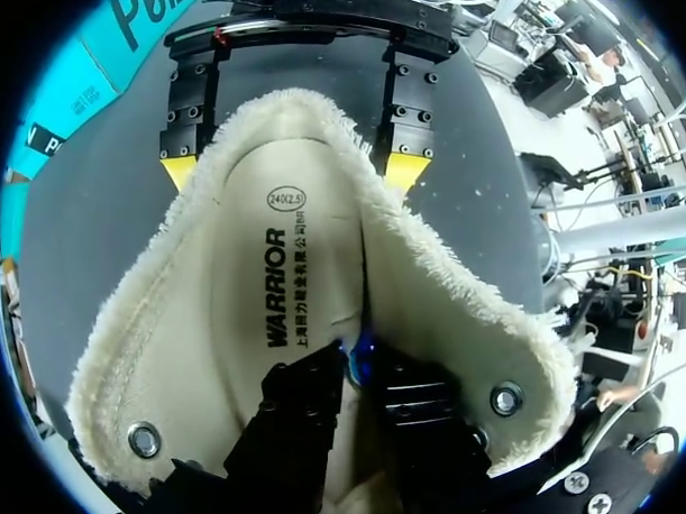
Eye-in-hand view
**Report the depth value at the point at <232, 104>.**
~12.1 centimeters

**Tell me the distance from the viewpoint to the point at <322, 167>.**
~9.7 centimeters

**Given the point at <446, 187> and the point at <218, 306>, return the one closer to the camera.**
the point at <218, 306>

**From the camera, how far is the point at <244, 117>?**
~7.7 centimeters

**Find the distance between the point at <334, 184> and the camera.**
~9.7 centimeters

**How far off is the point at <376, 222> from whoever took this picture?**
~7.6 centimeters

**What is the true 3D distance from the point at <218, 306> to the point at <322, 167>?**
~7.4 centimeters

